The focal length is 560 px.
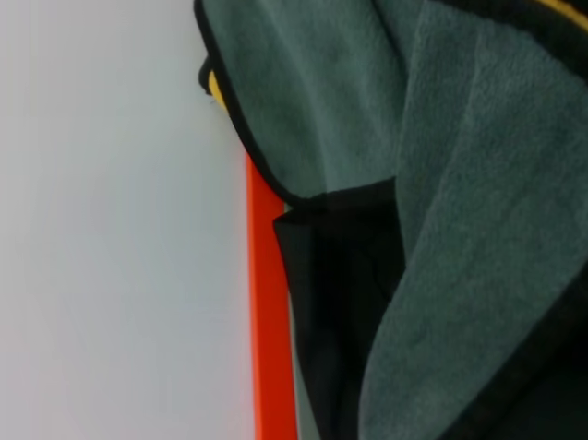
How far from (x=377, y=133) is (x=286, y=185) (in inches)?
3.94

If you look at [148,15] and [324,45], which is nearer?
[324,45]

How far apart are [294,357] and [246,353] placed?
1.12 inches

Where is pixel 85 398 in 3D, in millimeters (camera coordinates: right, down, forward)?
(-106, 90, 286)

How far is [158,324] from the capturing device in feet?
1.011

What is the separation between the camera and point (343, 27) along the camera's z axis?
0.247 m

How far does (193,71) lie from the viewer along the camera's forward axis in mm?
358

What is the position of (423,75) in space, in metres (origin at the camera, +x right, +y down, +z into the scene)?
(0.050, -0.056, 0.218)

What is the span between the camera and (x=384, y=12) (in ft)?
0.765

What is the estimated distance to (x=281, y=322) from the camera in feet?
1.083

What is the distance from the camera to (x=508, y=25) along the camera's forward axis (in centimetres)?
19.1

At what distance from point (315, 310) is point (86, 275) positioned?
0.126 m

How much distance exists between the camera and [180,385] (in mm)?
301

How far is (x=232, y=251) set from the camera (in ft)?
1.099

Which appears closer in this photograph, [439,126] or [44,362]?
[439,126]

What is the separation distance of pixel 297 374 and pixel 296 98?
0.160m

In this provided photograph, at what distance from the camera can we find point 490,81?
194 mm

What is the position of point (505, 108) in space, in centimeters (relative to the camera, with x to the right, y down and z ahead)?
(7.0, -3.7, 19.0)

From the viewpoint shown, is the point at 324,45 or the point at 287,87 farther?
the point at 287,87

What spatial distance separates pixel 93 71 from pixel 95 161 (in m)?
0.056

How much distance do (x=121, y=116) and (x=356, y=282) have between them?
17.1 cm
